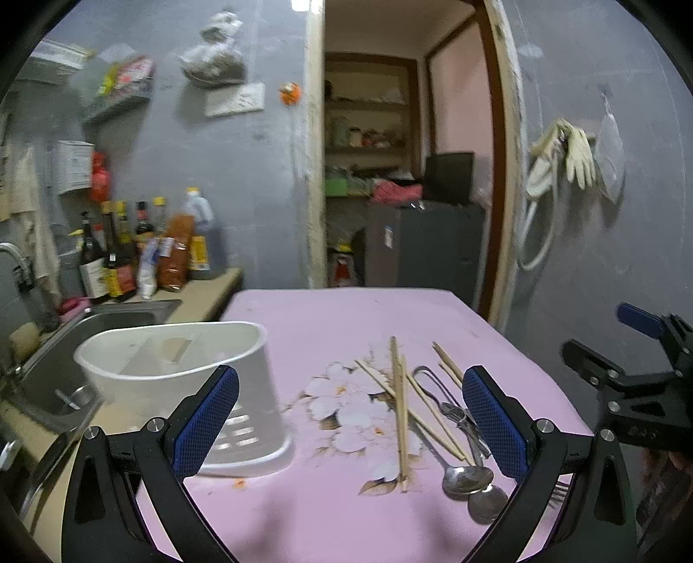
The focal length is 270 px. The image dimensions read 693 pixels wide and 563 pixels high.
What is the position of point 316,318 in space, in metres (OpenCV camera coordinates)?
(-0.053, 0.044, 0.446)

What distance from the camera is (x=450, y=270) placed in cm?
125.6

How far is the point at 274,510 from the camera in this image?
154mm

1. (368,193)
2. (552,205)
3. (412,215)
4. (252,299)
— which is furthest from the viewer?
(368,193)

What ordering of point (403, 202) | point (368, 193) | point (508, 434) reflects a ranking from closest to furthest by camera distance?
point (508, 434), point (403, 202), point (368, 193)

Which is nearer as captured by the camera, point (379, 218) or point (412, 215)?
point (412, 215)

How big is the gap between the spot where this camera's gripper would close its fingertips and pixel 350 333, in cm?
27.8

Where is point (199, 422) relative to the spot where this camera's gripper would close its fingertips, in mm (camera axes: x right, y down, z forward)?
(-49, 8, -60)

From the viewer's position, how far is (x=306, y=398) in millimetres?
283

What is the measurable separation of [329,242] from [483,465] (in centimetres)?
195.3

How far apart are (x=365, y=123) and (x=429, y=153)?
21.79 inches

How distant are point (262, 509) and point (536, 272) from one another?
1083 millimetres

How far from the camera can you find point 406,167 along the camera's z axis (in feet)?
6.156

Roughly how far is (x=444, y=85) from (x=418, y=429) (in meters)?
1.919

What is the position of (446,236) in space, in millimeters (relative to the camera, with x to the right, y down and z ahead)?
(472, -268, 1190)

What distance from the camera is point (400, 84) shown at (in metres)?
1.625

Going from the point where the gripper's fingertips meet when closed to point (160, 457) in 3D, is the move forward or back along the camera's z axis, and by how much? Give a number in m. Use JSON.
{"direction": "back", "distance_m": 0.082}

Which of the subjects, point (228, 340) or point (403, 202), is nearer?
point (228, 340)

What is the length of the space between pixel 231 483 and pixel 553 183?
3.331 feet

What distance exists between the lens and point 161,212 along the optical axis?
62.5 centimetres

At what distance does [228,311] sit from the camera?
476 mm

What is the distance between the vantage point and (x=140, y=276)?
52.7cm

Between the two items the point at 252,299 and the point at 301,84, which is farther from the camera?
the point at 301,84

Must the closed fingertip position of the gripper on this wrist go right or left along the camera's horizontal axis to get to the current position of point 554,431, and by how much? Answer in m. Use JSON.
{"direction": "right", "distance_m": 0.064}

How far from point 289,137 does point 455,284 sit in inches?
41.25

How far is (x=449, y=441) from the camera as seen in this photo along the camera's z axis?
22.0 centimetres

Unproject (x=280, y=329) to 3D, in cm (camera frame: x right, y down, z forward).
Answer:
(-10.9, 5.9, 41.6)
